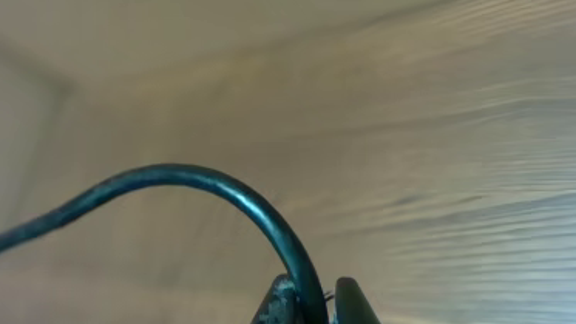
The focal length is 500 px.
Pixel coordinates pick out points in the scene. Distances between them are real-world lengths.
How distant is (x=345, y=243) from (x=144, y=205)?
1.237 feet

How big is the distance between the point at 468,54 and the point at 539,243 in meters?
0.23

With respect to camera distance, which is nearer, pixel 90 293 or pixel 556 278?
pixel 556 278

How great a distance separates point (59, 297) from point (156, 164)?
26.3cm

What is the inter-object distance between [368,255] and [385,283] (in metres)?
0.04

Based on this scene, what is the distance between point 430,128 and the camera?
55.4cm

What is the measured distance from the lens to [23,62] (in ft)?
3.38

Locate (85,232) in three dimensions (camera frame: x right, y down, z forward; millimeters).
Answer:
(-335, 115, 880)

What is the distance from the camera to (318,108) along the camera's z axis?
66.7cm

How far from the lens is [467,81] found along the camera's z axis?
1.793 ft

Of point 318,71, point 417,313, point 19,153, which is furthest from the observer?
point 19,153

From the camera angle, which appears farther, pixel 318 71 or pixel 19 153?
pixel 19 153

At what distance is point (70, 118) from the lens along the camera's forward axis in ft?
3.53

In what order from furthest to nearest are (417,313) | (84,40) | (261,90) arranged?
(84,40)
(261,90)
(417,313)

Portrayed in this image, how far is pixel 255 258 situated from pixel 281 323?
0.57m

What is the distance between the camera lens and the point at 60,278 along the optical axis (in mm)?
872

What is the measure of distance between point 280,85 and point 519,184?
37.4cm

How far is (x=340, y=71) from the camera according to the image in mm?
667

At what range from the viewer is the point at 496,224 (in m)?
0.47

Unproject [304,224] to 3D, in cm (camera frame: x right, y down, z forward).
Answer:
(2.2, 7.4, 61.1)

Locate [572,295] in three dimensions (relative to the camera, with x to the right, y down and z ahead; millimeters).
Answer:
(241, 113, 415)

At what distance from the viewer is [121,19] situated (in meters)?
0.80

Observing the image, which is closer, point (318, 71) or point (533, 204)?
point (533, 204)
